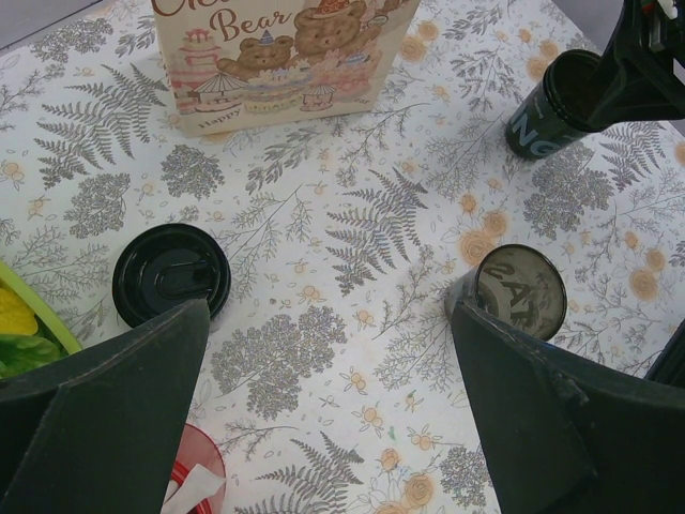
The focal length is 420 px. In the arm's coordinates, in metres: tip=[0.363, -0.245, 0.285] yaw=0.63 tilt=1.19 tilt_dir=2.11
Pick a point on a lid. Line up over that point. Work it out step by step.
Lid: pixel (172, 265)
Going straight down, the gripper lands at: (272, 361)
Error right in the picture ≈ -0.091 m
Error up in the picture ≈ 0.076 m
Picture right, in the arm's axes = (cos(yaw), sin(yaw)) = (cos(0.63), sin(0.63)) = (0.808, 0.589)
Picture up, in the arm's axes = (-sin(yaw), cos(yaw)) = (-0.589, 0.808)
Move = error right * picture right + error up * picture up = -0.091 * (0.808, 0.589) + 0.076 * (-0.589, 0.808) = (-0.118, 0.008) m
Target = tip + move = (0.363, -0.245) + (-0.118, 0.008) = (0.245, -0.237) m
Length of the move = sqrt((-0.118)^2 + 0.008^2) = 0.118 m
Already lined up (within 0.02 m)? 0.118 >= 0.02, so no
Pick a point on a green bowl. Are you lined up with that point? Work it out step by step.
Green bowl: pixel (56, 327)
Going straight down, the gripper lands at: (272, 361)
Error right in the picture ≈ -0.158 m
Error up in the picture ≈ 0.015 m
Picture right, in the arm's axes = (cos(yaw), sin(yaw)) = (cos(0.63), sin(0.63)) = (0.808, 0.589)
Picture up, in the arm's axes = (-sin(yaw), cos(yaw)) = (-0.589, 0.808)
Move = error right * picture right + error up * picture up = -0.158 * (0.808, 0.589) + 0.015 * (-0.589, 0.808) = (-0.136, -0.081) m
Target = tip + move = (0.363, -0.245) + (-0.136, -0.081) = (0.227, -0.326) m
Length of the move = sqrt((-0.136)^2 + (-0.081)^2) = 0.158 m
Lined up (within 0.02 m)? 0.158 >= 0.02, so no
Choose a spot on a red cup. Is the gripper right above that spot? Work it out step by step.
Red cup: pixel (198, 449)
Going straight down, the gripper lands at: (272, 361)
Error right in the picture ≈ -0.059 m
Error up in the picture ≈ -0.074 m
Picture right, in the arm's axes = (cos(yaw), sin(yaw)) = (cos(0.63), sin(0.63)) = (0.808, 0.589)
Picture up, in the arm's axes = (-sin(yaw), cos(yaw)) = (-0.589, 0.808)
Move = error right * picture right + error up * picture up = -0.059 * (0.808, 0.589) + (-0.074) * (-0.589, 0.808) = (-0.004, -0.095) m
Target = tip + move = (0.363, -0.245) + (-0.004, -0.095) = (0.359, -0.340) m
Length of the move = sqrt((-0.004)^2 + (-0.095)^2) = 0.095 m
Lined up (within 0.02 m)? 0.095 >= 0.02, so no
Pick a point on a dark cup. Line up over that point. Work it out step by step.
Dark cup: pixel (550, 120)
Going straight down, the gripper lands at: (272, 361)
Error right in the picture ≈ 0.266 m
Error up in the picture ≈ 0.239 m
Picture right, in the arm's axes = (cos(yaw), sin(yaw)) = (cos(0.63), sin(0.63)) = (0.808, 0.589)
Picture up, in the arm's axes = (-sin(yaw), cos(yaw)) = (-0.589, 0.808)
Move = error right * picture right + error up * picture up = 0.266 * (0.808, 0.589) + 0.239 * (-0.589, 0.808) = (0.074, 0.350) m
Target = tip + move = (0.363, -0.245) + (0.074, 0.350) = (0.437, 0.105) m
Length of the move = sqrt(0.074^2 + 0.350^2) = 0.358 m
Already lined up (within 0.02 m)? 0.358 >= 0.02, so no
